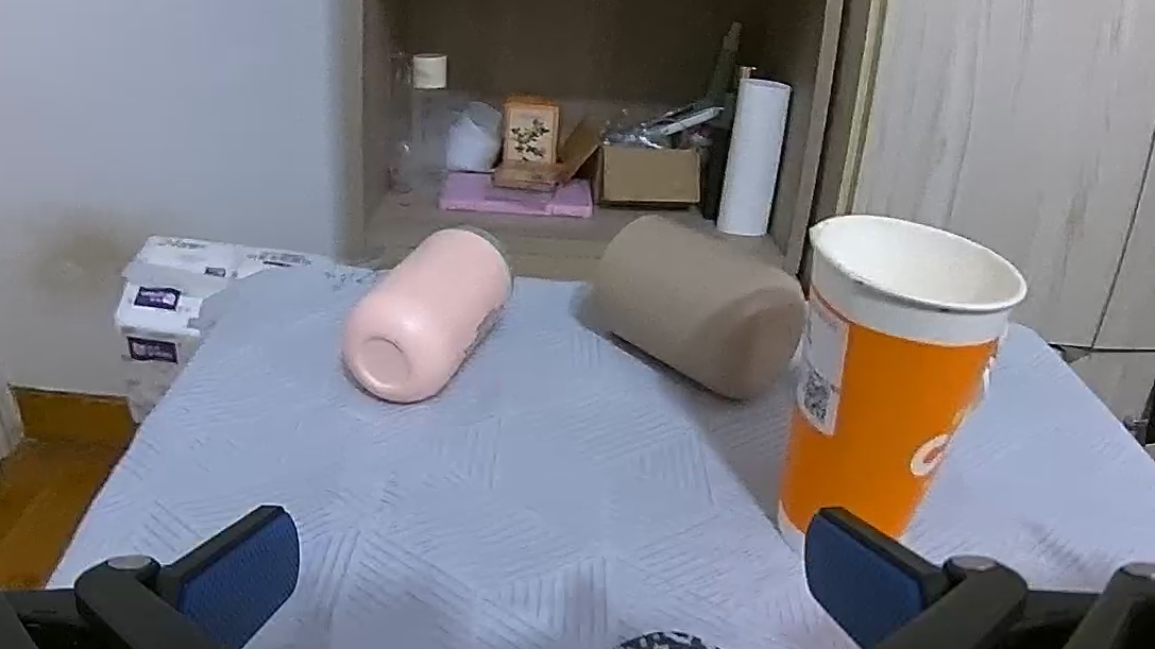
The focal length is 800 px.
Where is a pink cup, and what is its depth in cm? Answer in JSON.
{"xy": [428, 316], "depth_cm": 38.5}
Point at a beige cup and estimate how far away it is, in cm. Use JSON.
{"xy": [699, 319], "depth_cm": 41.4}
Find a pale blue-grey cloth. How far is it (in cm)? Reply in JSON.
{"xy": [492, 524], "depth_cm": 33.2}
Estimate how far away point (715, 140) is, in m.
0.901
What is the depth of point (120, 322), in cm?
93.0
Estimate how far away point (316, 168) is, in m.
1.160
